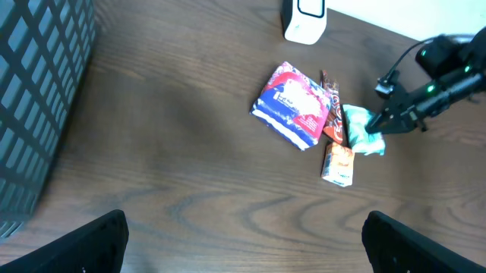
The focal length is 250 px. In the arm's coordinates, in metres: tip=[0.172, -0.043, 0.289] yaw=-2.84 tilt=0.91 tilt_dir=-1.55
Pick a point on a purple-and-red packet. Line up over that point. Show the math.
Purple-and-red packet: pixel (292, 103)
Going straight down, the gripper lands at: (170, 236)
Gap right in the picture ≈ 0.188 m
Gap up in the picture ≈ 0.235 m
Picture right, in the arm's axes = (cos(yaw), sin(yaw)) = (cos(-2.84), sin(-2.84)) = (-0.955, -0.297)
Picture up, in the arm's axes = (-sin(yaw), cos(yaw)) = (0.297, -0.955)
Move = gap right × picture right + gap up × picture up = 0.188 × (-0.955, -0.297) + 0.235 × (0.297, -0.955) = (-0.110, -0.280) m
Target = tip + move = (0.172, -0.043) + (-0.110, -0.280) = (0.062, -0.323) m
Distance to move = √((-0.110)² + (-0.280)²) = 0.301 m
Lined up already (within 0.02 m)? 0.301 ≥ 0.02, so no
